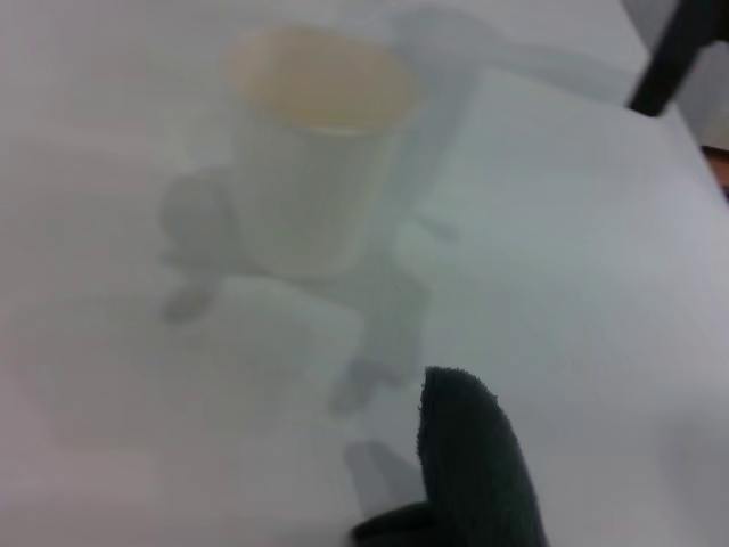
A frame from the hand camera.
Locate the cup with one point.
column 313, row 149

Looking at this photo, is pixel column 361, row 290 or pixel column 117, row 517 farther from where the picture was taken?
pixel column 361, row 290

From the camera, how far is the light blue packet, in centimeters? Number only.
not in view

